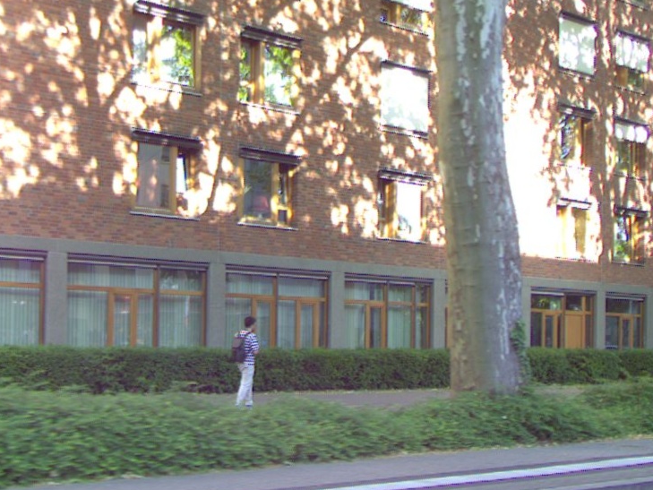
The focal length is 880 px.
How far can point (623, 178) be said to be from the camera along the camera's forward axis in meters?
35.2

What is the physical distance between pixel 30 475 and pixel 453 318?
630cm

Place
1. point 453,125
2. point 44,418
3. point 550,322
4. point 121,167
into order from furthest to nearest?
point 550,322
point 121,167
point 453,125
point 44,418

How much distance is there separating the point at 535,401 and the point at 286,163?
46.6ft

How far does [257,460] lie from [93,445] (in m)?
1.71

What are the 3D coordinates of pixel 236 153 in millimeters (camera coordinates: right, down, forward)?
(-2347, -2269, 23124)

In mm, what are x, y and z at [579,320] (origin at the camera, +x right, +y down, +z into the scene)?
(8587, 2624, 33199)

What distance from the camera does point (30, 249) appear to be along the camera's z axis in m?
19.2

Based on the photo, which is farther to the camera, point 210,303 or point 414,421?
point 210,303

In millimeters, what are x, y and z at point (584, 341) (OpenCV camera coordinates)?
(7993, 3040, 30133)

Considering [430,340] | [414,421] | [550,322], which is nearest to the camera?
[414,421]

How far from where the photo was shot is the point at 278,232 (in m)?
24.0

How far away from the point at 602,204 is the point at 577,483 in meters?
27.7

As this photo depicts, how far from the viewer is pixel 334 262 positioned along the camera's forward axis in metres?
25.3

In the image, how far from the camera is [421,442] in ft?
33.7

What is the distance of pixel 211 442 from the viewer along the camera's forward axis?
8.12m

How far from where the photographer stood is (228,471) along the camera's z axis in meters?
7.67

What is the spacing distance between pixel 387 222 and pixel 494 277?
15.4m

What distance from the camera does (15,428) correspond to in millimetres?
6958

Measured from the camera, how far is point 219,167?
75.0ft

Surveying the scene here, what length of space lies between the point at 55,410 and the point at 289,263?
16729mm

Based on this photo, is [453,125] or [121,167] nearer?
[453,125]

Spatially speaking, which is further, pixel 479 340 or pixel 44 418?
pixel 479 340
